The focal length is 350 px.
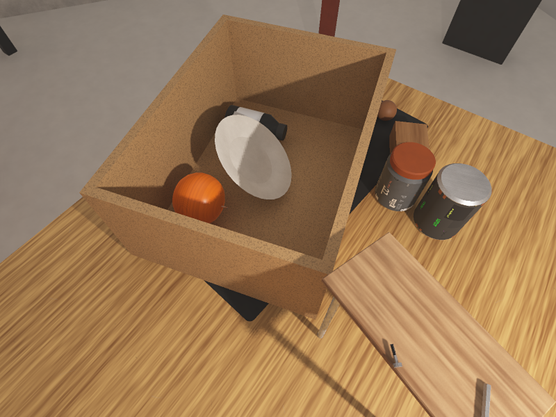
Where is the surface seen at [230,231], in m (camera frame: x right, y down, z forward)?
(-0.051, 0.025, 0.371)

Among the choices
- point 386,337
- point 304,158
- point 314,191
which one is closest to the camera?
point 386,337

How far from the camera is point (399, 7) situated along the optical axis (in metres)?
2.33

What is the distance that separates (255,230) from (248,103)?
0.991 ft

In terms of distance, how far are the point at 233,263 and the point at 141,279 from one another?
0.19 meters

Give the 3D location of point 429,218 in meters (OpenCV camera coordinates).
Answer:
(0.231, 0.015, 0.528)

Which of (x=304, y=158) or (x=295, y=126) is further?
(x=295, y=126)

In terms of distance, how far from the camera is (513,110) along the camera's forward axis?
179.5cm

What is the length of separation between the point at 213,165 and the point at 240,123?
3.85 inches

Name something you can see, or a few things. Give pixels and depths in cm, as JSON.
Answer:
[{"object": "ball", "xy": [387, 110], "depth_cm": 66.9}, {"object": "can", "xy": [452, 201], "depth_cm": 47.2}, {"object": "plate", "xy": [253, 157], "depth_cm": 58.9}, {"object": "jar", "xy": [404, 176], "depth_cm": 50.9}]

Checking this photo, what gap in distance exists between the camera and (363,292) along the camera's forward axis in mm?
314

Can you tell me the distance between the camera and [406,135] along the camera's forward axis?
62.3cm

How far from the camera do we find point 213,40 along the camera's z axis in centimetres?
56.7

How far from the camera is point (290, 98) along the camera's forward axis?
2.236 ft

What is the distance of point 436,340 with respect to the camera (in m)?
0.29

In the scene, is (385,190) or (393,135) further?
(393,135)

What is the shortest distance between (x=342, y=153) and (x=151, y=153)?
343 mm

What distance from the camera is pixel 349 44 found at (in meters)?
0.55
